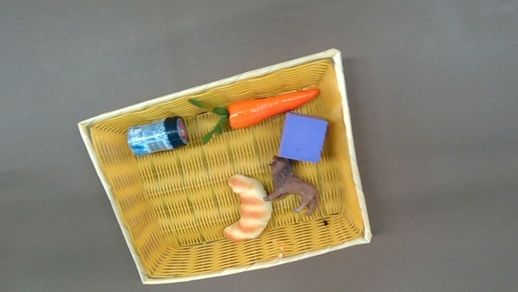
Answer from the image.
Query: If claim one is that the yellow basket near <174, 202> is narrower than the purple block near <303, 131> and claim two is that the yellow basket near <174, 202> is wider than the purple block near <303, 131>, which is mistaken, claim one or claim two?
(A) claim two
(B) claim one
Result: B
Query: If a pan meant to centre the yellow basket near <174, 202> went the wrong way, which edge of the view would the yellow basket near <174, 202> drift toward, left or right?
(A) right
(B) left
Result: B
